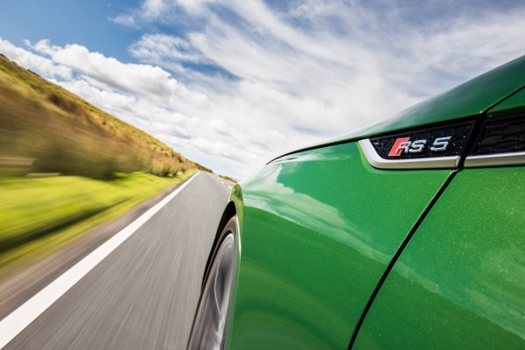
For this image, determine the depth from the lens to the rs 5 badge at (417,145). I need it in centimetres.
~52.1 centimetres.

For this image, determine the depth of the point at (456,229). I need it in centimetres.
~41.2 centimetres.

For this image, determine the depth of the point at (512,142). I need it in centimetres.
~41.8 centimetres.

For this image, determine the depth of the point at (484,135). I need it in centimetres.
~44.6 centimetres.

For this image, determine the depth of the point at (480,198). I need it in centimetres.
~40.8 centimetres.

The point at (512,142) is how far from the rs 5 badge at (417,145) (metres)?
~0.119 metres.

